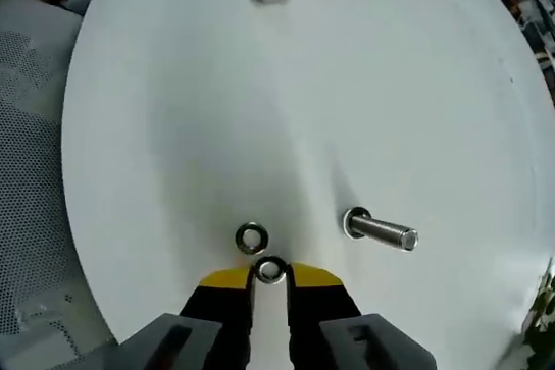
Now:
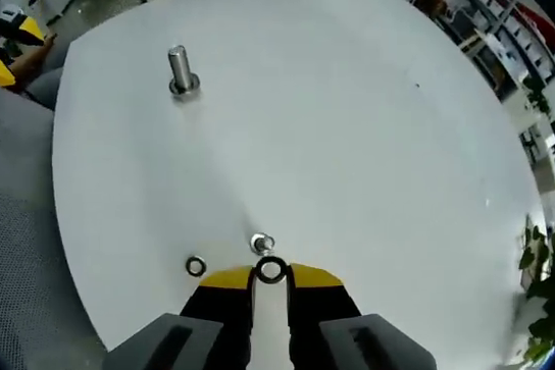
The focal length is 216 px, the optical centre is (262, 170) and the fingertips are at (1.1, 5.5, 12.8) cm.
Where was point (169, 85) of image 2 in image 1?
out of view
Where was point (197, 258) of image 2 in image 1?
[254, 226]
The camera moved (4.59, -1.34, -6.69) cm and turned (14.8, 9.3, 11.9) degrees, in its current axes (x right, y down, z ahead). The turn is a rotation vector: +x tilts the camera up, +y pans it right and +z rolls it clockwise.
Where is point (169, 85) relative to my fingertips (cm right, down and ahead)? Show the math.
In image 1: out of view, so can't triangulate
Estimated depth ≈ 22.3 cm
Right of the camera ≈ -10.9 cm
Down from the camera ≈ -10.0 cm
From the fingertips = (right, down, depth) - fingertips = (-10.9, -10.0, 22.3) - (1.1, 5.5, 12.8) = (-12.0, -15.5, 9.5) cm
If I closed now, would that point be between the fingertips? no
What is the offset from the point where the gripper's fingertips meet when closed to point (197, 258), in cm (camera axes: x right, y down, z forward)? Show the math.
In image 1: (254, 226)
Lens distortion: too large to triangulate
Estimated depth ≈ 17.7 cm
Right of the camera ≈ -5.9 cm
Down from the camera ≈ 8.0 cm
From the fingertips = (right, down, depth) - fingertips = (-5.9, 8.0, 17.7) - (1.1, 5.5, 12.8) = (-7.0, 2.5, 4.9) cm
If I closed now, would that point be between the fingertips? no
